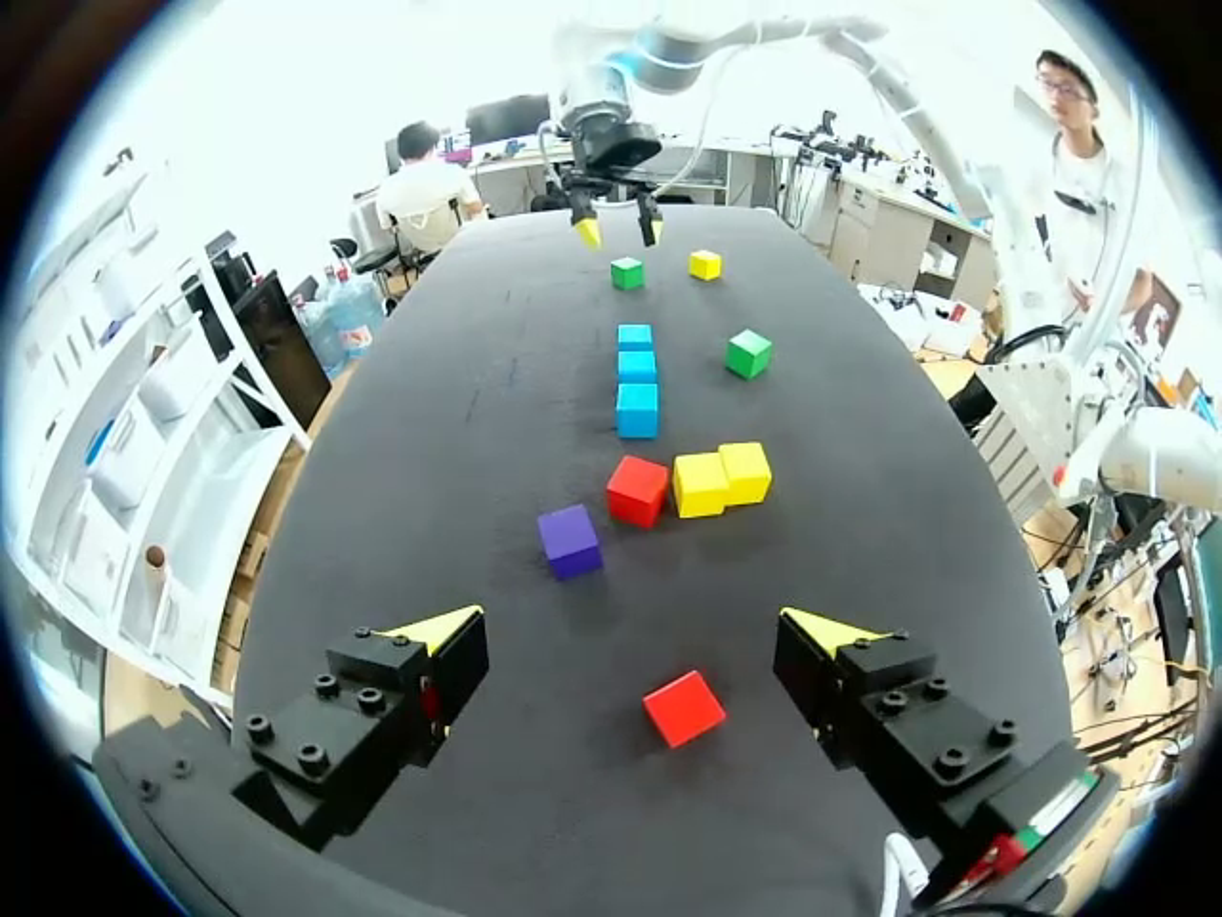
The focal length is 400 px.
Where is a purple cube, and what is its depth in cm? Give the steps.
Location: (569, 539)
Edge pixels: (559, 511), (580, 574)
Apparent size = sqrt((580 - 559)**2 + (574 - 511)**2) = 66 px
True size ~ 4.1 cm
Depth = focal length * true size / apparent size = 400 * 4.1 / 66 = 24.8 cm
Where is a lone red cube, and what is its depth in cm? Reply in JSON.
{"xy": [686, 707], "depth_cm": 16.6}
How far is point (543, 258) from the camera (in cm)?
55.0
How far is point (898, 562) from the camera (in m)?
0.236
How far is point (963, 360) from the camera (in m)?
1.707
